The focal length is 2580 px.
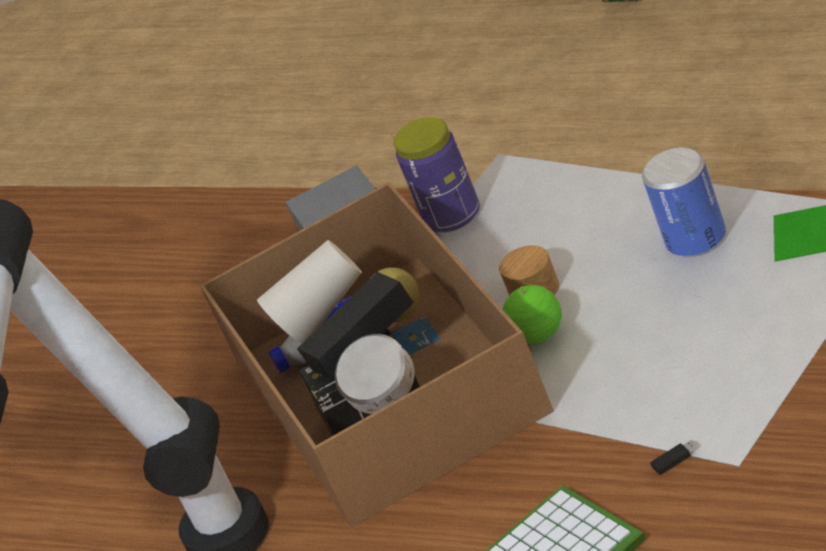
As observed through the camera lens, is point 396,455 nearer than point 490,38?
Yes

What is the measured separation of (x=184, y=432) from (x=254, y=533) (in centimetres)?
15.5

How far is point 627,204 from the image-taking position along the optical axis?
122.62 inches

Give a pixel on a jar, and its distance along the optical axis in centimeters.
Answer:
(436, 174), 313.1 centimeters

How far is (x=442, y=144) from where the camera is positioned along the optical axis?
3.12 metres

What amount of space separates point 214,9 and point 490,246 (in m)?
2.23

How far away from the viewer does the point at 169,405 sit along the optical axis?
275.7cm

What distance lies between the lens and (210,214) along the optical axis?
3.40m

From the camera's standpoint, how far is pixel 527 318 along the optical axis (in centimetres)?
292.6

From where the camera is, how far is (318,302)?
2980mm

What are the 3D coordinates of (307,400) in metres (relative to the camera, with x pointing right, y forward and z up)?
(-0.124, 3.019, -0.147)

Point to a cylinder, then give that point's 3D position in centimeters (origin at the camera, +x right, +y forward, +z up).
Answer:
(528, 269), at (13.5, 300.2, 0.7)

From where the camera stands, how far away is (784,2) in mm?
4606

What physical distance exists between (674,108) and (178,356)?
153.9 cm

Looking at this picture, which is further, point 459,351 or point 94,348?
point 459,351

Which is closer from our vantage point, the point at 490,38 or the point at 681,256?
the point at 681,256

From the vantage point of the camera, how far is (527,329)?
2.93 m

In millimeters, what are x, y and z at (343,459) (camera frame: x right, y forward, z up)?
(-75, 2780, -198)

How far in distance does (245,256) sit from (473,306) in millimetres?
435
